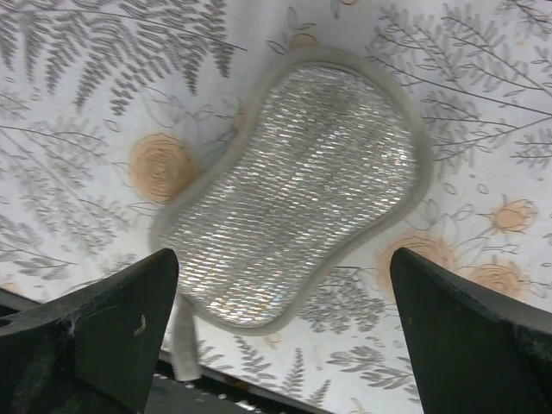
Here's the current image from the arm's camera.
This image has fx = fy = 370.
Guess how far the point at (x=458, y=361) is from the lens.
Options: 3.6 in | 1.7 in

3.6 in

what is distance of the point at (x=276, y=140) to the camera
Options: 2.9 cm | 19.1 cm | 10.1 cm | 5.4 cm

19.1 cm

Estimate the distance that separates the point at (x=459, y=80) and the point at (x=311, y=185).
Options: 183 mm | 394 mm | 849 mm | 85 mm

85 mm

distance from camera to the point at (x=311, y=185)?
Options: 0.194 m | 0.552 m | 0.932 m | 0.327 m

0.194 m

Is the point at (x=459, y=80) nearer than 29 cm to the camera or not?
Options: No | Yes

Yes

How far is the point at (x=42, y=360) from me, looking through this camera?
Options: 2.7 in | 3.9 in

2.7 in

